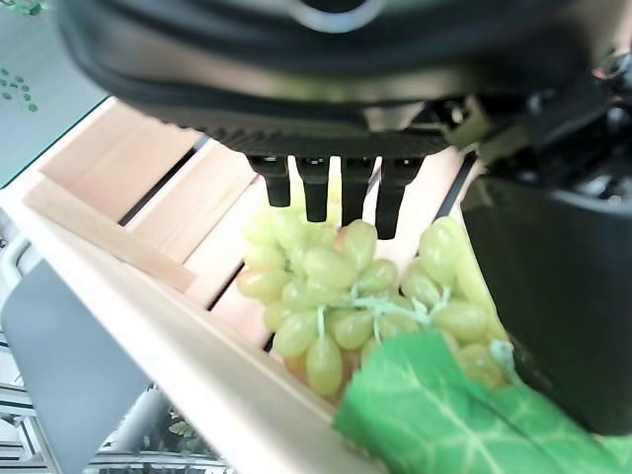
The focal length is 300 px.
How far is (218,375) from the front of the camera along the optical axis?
9.2 cm

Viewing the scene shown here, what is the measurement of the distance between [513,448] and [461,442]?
0.013 metres

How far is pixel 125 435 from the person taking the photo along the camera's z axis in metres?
0.200

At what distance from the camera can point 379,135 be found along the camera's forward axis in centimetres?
6.4

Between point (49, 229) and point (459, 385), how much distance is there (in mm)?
195

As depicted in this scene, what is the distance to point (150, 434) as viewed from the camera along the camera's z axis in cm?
19.1

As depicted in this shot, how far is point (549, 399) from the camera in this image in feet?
0.267

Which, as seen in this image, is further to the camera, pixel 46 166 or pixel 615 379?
pixel 46 166

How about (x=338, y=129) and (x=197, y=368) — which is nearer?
(x=338, y=129)

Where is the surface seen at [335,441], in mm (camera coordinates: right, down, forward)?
(2, 62, 95)

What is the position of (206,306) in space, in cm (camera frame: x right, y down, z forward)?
(-10.3, 5.0, 25.0)

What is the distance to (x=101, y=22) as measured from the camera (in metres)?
0.044

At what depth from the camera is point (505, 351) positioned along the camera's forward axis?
11.0cm

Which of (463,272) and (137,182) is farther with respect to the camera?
(137,182)

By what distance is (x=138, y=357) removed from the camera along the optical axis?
94 millimetres

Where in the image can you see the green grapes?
(326, 297)

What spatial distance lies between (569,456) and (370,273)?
0.103 m
